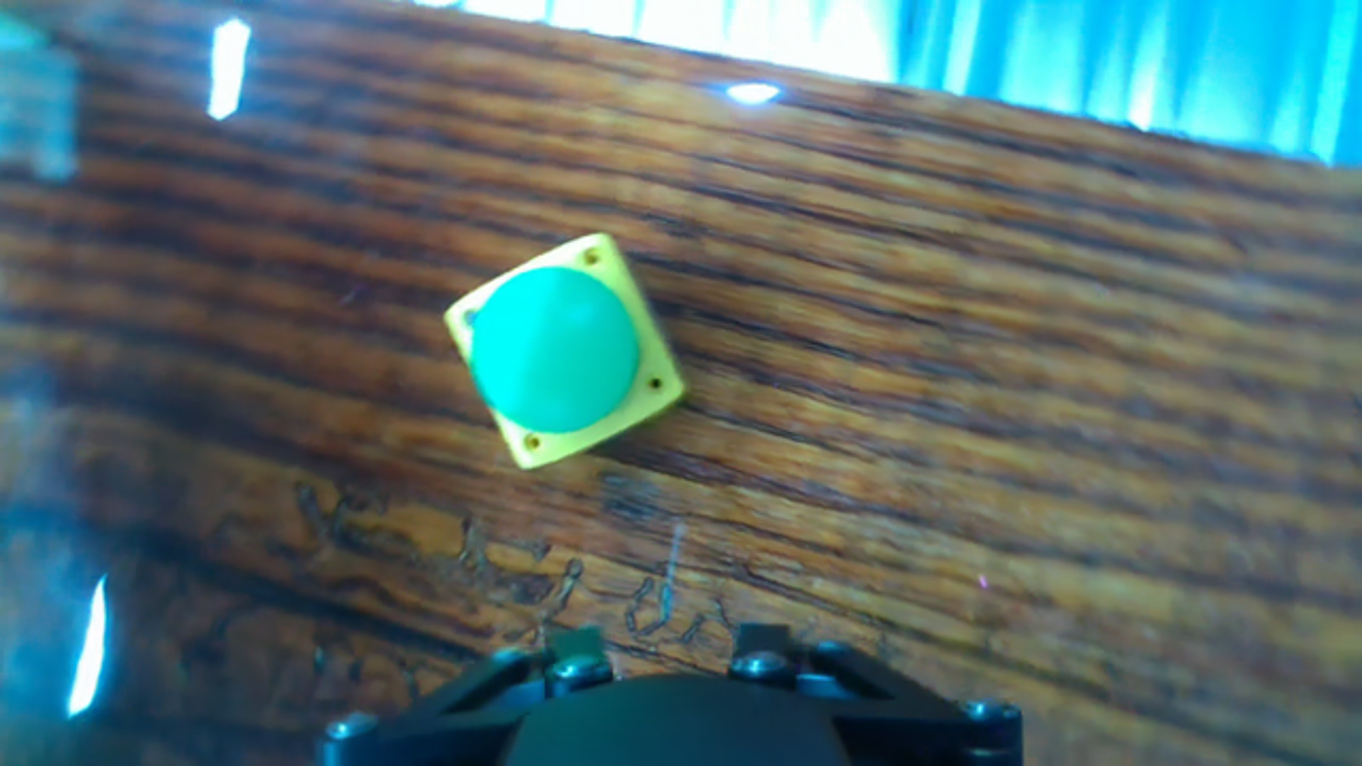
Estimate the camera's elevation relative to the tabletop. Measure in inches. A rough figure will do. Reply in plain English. It's 17 inches up.
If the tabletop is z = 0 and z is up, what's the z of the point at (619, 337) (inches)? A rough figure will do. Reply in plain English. It's 4 inches up.
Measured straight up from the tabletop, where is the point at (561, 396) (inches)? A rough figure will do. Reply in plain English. Its height is 4 inches.
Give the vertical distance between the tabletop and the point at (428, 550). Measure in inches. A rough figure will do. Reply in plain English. Its height is 0 inches.
